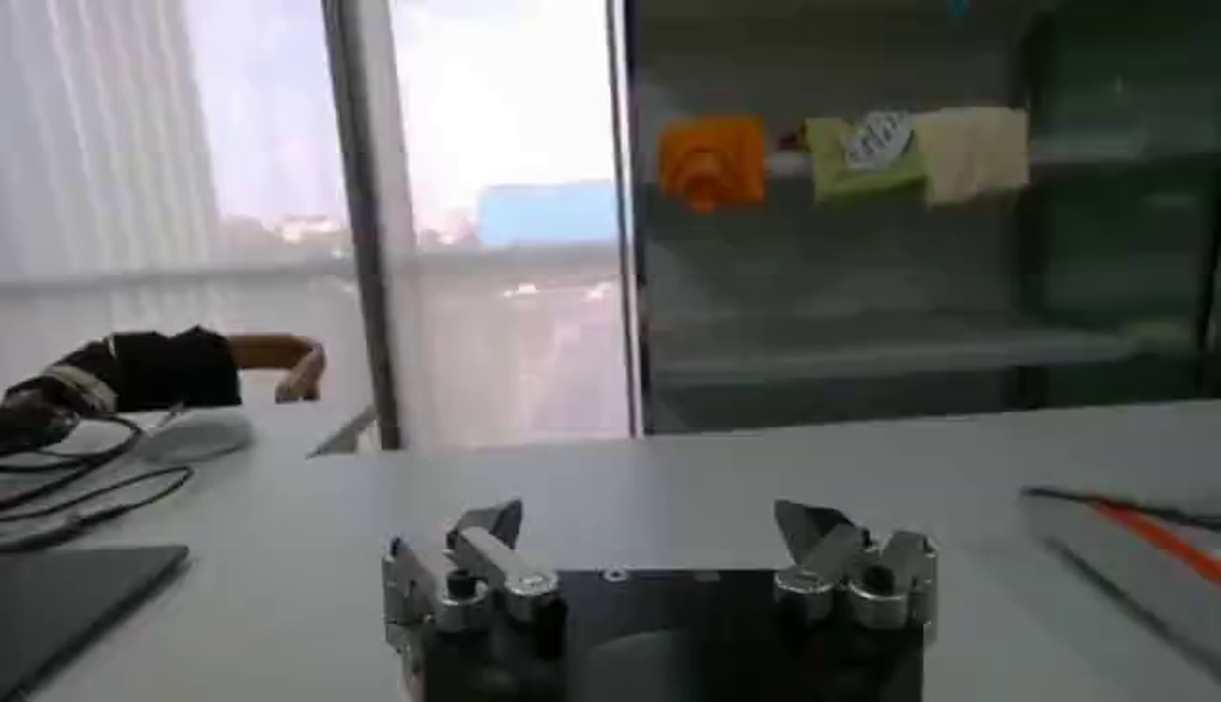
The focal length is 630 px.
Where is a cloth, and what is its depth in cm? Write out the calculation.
Position in the image: (714, 147)
Opposite edges: (659, 164), (764, 164)
Size in pixels = 764 − 659 = 105 px
Real size ≈ 17.9 cm
Distance = focal length × real size / size in pixels = 630 × 17.9 / 105 = 107.4 cm
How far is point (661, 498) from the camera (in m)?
0.472
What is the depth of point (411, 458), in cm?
58.1
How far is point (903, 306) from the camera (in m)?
1.506
